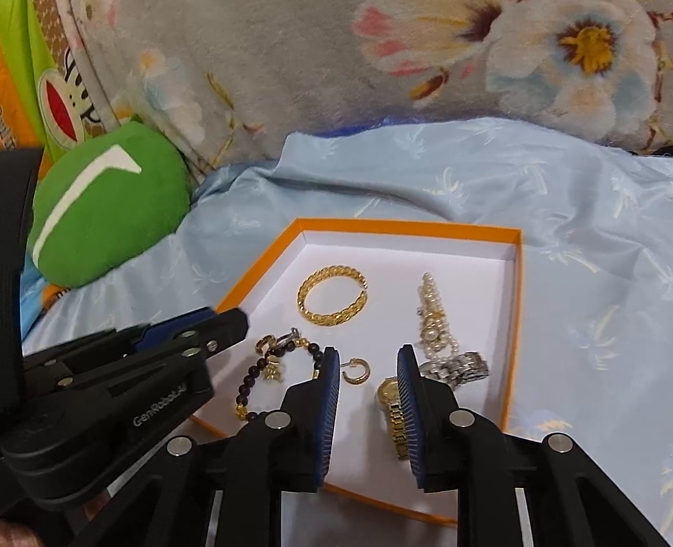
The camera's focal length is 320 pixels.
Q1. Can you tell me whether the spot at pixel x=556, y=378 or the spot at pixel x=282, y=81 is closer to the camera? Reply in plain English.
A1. Of the two, the spot at pixel x=556, y=378 and the spot at pixel x=282, y=81, the one nearest the camera is the spot at pixel x=556, y=378.

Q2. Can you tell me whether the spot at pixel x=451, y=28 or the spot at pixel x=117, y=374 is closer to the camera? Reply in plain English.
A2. Of the two, the spot at pixel x=451, y=28 and the spot at pixel x=117, y=374, the one nearest the camera is the spot at pixel x=117, y=374.

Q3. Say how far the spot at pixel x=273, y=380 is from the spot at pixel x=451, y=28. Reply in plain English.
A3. A string stretched from the spot at pixel x=273, y=380 to the spot at pixel x=451, y=28 would measure 0.370 m.

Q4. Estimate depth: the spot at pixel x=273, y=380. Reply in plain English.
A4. Along the camera's viewing axis, the spot at pixel x=273, y=380 is 0.213 m out.

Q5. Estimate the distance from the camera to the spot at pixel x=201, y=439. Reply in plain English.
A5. Measured from the camera, the spot at pixel x=201, y=439 is 0.184 m away.

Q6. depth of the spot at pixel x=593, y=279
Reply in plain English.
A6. The camera is separated from the spot at pixel x=593, y=279 by 0.190 m.

